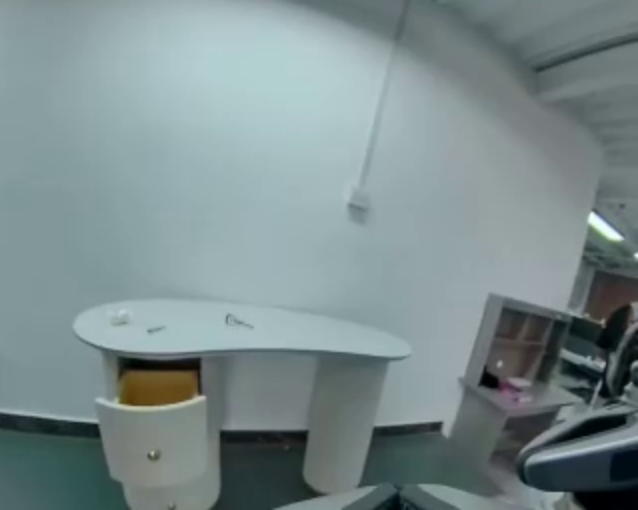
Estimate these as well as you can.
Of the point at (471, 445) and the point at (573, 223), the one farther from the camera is the point at (573, 223).
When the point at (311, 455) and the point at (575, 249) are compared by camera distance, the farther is the point at (575, 249).
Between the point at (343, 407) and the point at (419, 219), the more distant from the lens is the point at (419, 219).
